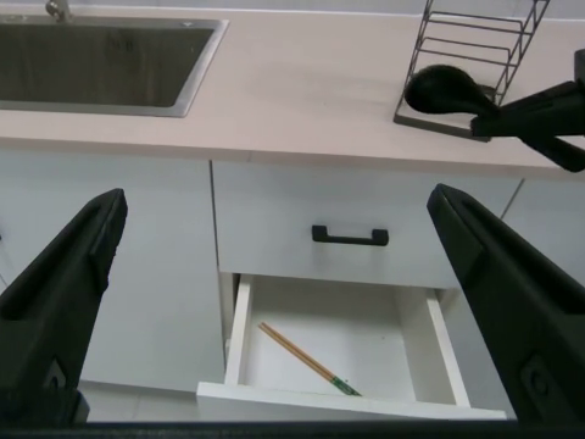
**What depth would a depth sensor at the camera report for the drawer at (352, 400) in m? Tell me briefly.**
0.489 m from the camera.

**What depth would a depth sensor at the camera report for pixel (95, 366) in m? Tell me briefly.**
0.781 m from the camera.

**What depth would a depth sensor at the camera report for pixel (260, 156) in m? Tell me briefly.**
0.452 m from the camera.

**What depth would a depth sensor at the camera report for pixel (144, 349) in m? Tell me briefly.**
0.734 m from the camera.

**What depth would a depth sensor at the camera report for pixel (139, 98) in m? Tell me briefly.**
0.817 m from the camera.

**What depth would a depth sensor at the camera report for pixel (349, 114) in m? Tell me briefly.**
0.528 m from the camera.

